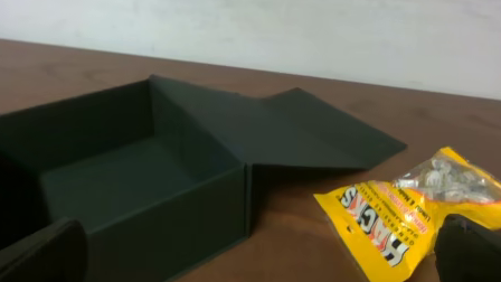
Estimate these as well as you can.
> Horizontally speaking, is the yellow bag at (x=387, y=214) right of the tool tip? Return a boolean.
True
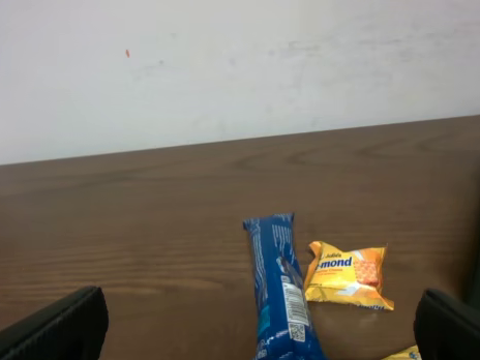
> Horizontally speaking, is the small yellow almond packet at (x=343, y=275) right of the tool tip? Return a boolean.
True
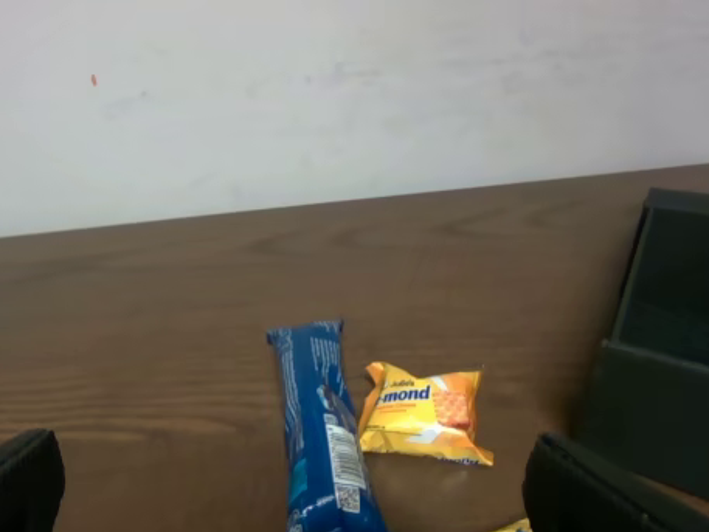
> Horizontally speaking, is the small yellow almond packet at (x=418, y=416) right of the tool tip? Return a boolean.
True
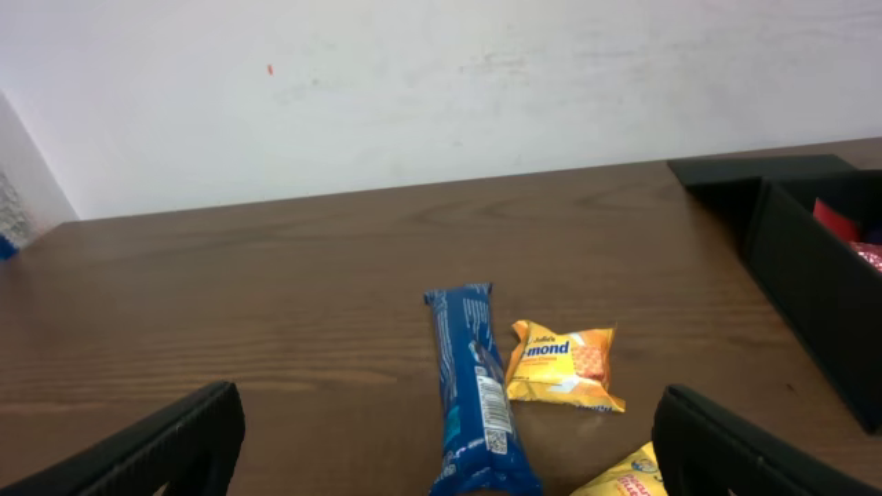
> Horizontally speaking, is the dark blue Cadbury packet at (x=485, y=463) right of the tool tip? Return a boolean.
True
